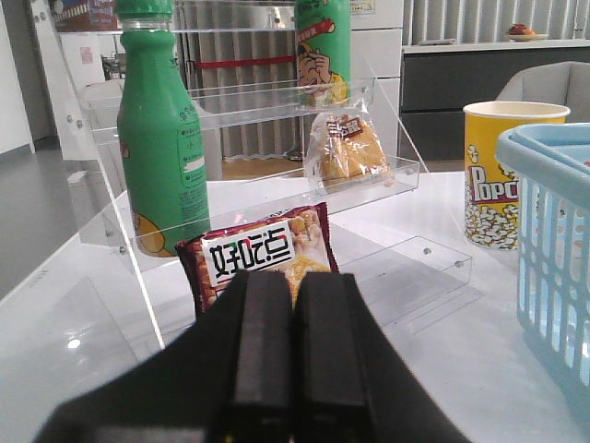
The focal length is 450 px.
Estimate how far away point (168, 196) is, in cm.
36.8
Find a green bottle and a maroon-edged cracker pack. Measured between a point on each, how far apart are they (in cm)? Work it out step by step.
Green bottle: at (160, 138), depth ≈ 35.3 cm
Maroon-edged cracker pack: at (263, 253), depth ≈ 37.4 cm
Offset across the image ≈ 12.0 cm
Depth offset = 37.4 - 35.3 = 2.1 cm
Total distance = sqrt(offset across the image^2 + depth offset^2) = sqrt(12.0^2 + 2.1^2) = 12.2 cm
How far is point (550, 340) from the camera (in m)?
0.37
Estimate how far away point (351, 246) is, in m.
0.63
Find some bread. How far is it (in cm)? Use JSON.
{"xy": [346, 148], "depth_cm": 50.6}
